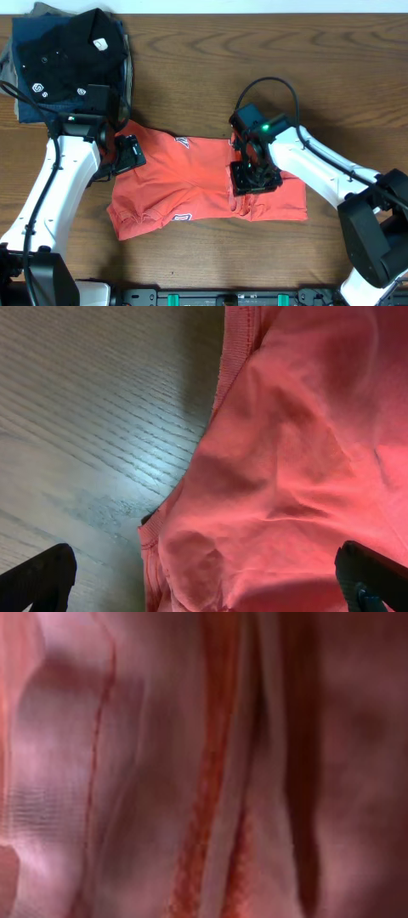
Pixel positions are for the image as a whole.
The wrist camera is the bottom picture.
The surface at (87,673) is how far from the camera?
0.090 meters

distance from the surface at (76,775) to the surface at (235,820)?
0.025 meters

What is the distance between the surface at (240,765) and the surface at (331,888), measured point to point?
0.027 meters

